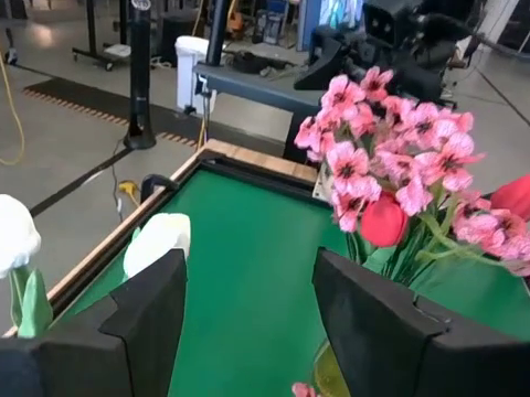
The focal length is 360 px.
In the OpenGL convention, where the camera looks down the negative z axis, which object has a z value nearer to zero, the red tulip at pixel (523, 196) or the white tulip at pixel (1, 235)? the white tulip
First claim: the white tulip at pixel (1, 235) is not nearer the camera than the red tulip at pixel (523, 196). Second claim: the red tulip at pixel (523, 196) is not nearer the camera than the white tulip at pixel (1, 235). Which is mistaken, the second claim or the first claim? the first claim
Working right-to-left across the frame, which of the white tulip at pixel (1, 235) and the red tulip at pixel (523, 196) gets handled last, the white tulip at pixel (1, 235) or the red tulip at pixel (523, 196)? the white tulip
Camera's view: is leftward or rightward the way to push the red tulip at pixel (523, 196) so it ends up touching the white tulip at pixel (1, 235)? leftward
